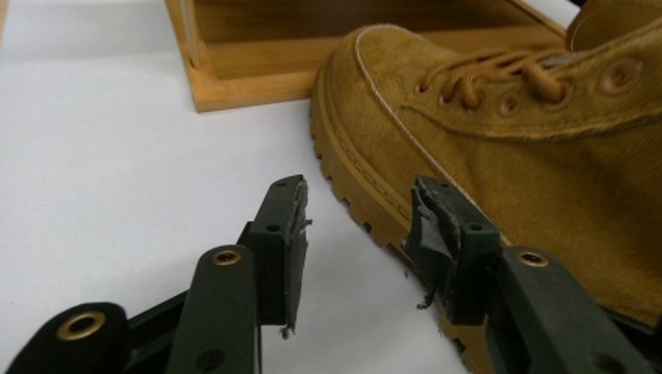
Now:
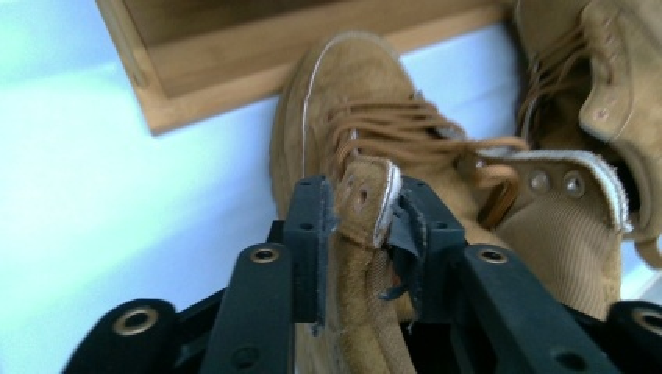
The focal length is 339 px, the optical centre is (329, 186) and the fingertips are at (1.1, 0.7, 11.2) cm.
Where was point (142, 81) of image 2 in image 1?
[198, 63]
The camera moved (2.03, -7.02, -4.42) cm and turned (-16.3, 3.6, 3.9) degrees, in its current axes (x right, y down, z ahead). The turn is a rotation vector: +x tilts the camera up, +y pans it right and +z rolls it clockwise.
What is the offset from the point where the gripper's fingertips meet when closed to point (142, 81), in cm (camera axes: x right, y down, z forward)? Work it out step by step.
Match in image 1: (198, 63)
Lens distortion: small
Without the rotation = (198, 63) rotated by (16.3, -3.6, -3.9) degrees = (135, -56)
Parallax in y = -56 − 81 = -137 px
Pixels from centre = -56 − 186 = -242 px
Depth = (focal length × move down − pixels from centre × move ahead) ÷ parallax = (339 × (-7.02) − (-242) × (-4.42)) ÷ (-137) = (-2379.78 − 1069.64) ÷ (-137) = -3449.42 ÷ (-137) = 25.2 cm
Right of the camera = (x − centre x) × depth ÷ focal length = (142 − 329) × 25.2 ÷ 339 = -13.9 cm
Down from the camera = (y − centre y) × depth ÷ focal length = (81 − 186) × 25.2 ÷ 339 = -7.8 cm
From the fingertips = (right, down, depth) − fingertips = (-13.9, -7.8, 25.2) − (1.1, 0.7, 11.2) = (-15.0, -8.5, 14.0) cm
Would closing now pinch that exact spot? no
